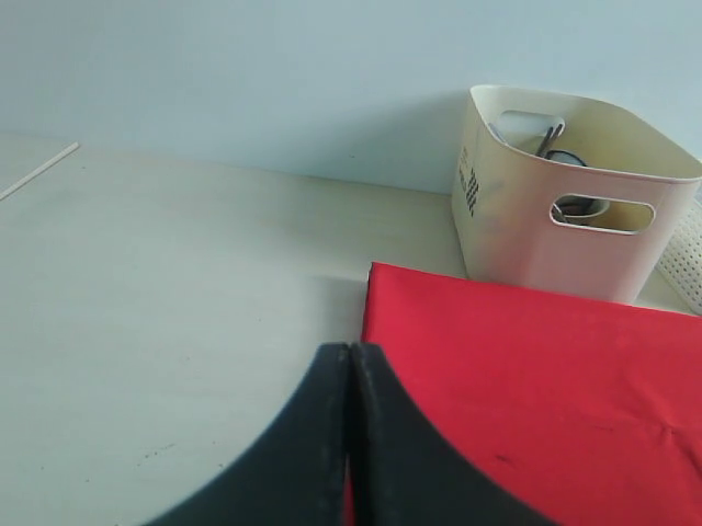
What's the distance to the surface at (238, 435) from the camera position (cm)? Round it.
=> 33 centimeters.
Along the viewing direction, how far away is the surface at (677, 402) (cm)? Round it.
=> 38 centimeters.
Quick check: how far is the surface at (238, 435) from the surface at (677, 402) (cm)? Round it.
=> 30 centimeters.
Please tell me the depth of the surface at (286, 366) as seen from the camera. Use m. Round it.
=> 0.39 meters.
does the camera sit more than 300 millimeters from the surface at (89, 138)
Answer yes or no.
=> Yes.
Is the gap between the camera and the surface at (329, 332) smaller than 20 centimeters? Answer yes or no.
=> No.
